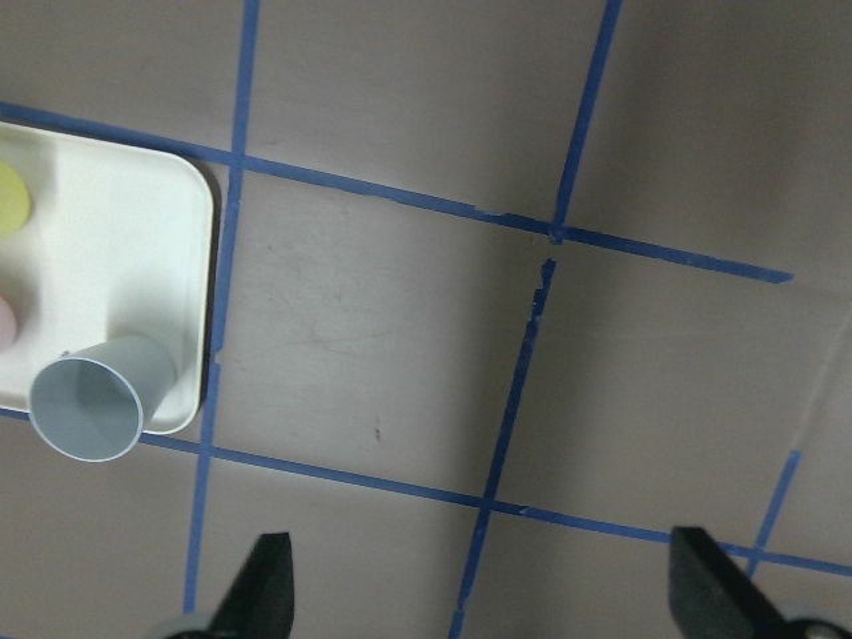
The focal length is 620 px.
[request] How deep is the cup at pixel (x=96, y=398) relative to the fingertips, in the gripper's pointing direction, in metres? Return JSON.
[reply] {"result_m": 0.306}
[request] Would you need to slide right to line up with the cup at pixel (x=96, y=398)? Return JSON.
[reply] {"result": false}
